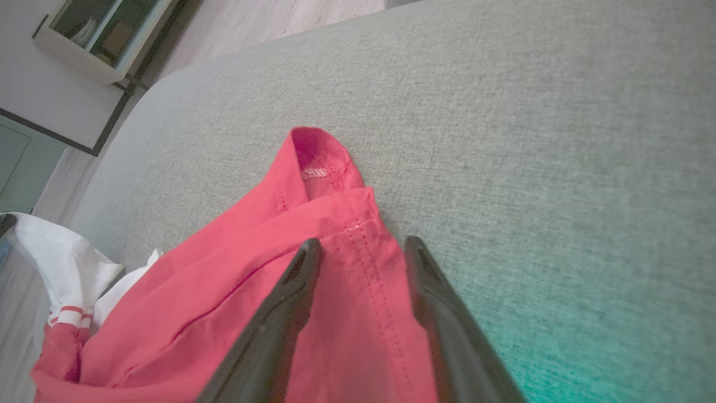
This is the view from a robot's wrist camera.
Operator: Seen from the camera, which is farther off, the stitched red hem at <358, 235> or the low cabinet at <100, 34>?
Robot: The low cabinet, by depth.
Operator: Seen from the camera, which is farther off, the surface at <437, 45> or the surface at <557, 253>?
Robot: The surface at <437, 45>, by depth.
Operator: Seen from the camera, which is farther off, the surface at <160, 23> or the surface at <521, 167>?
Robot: The surface at <160, 23>, by depth.
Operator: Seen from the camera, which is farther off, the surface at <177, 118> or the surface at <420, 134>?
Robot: The surface at <177, 118>, by depth.
